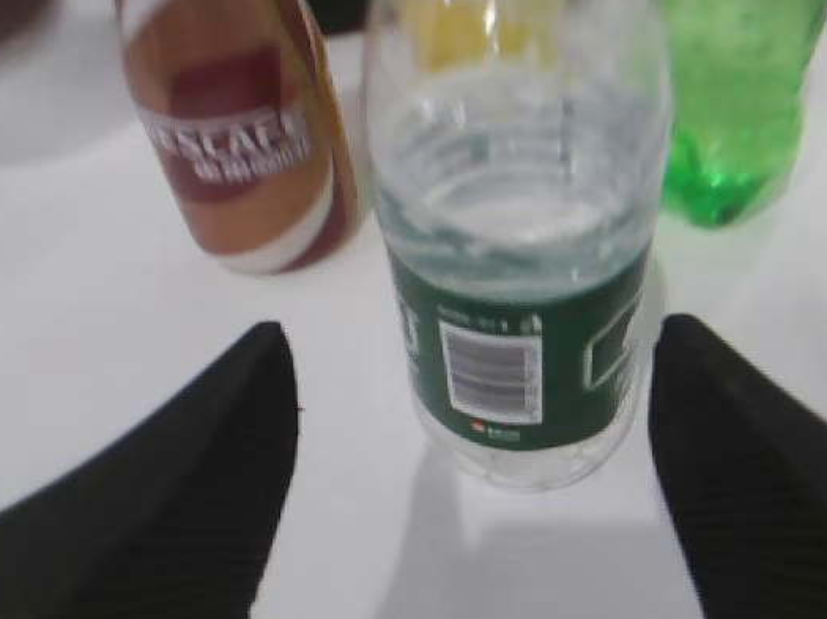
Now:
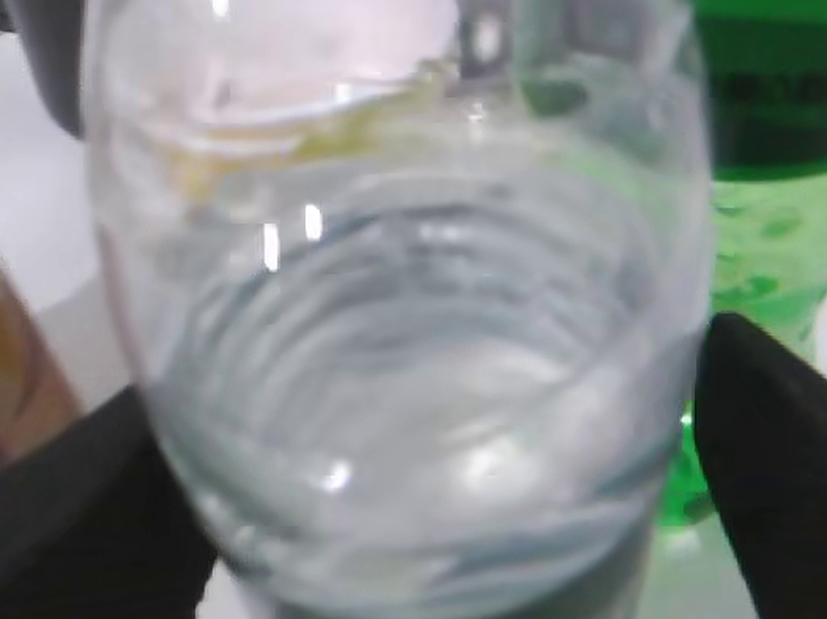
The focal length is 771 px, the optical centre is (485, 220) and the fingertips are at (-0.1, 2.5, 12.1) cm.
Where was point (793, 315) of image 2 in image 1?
[786, 78]
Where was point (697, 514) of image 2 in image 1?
[725, 219]
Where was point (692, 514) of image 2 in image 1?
[724, 218]
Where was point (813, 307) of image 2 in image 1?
[799, 72]
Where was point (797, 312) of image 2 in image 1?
[788, 76]
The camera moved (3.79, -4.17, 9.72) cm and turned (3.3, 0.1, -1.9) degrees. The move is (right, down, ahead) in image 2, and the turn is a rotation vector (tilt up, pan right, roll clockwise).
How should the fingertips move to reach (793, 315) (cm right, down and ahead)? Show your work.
Same point in image 1: (786, 78)
Lens distortion: small
Without the rotation = (786, 78) rotated by (-3.3, -0.1, 1.9) degrees = (786, 133)
Shift in y = 133 - 315 = -182 px
Pixels from centre = 133 - 220 = -87 px
Depth = (focal length * move down - pixels from centre * move ahead) / shift = (771 * (-4.17) - (-87) * 9.72) / (-182) = (-3215.07 - (-845.64)) / (-182) = -2369.43 / (-182) = 13.0 cm
Right of the camera = (x - centre x) * depth / focal length = (793 - 485) * 13.0 / 771 = 5.2 cm
Down from the camera = (y - centre y) * depth / focal length = (315 - 220) * 13.0 / 771 = 1.6 cm
Offset = (right, down, depth) - fingertips = (5.2, 1.6, 13.0) - (-0.1, 2.5, 12.1) = (5.3, -0.9, 0.9) cm
Would closing now pinch that exact spot? no
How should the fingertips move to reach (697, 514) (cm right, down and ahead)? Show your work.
Same point in image 1: (725, 219)
Lens distortion: small
Without the rotation = (725, 219) rotated by (-3.3, -0.1, 1.9) degrees = (723, 271)
Shift in y = 271 - 514 = -243 px
Pixels from centre = 271 - 220 = 51 px
Depth = (focal length * move down - pixels from centre * move ahead) / shift = (771 * (-4.17) - 51 * 9.72) / (-243) = (-3215.07 - 495.72) / (-243) = -3710.79 / (-243) = 15.3 cm
Right of the camera = (x - centre x) * depth / focal length = (697 - 485) * 15.3 / 771 = 4.2 cm
Down from the camera = (y - centre y) * depth / focal length = (514 - 220) * 15.3 / 771 = 5.8 cm
Offset = (right, down, depth) - fingertips = (4.2, 5.8, 15.3) - (-0.1, 2.5, 12.1) = (4.3, 3.3, 3.2) cm
Would closing now pinch that exact spot? no
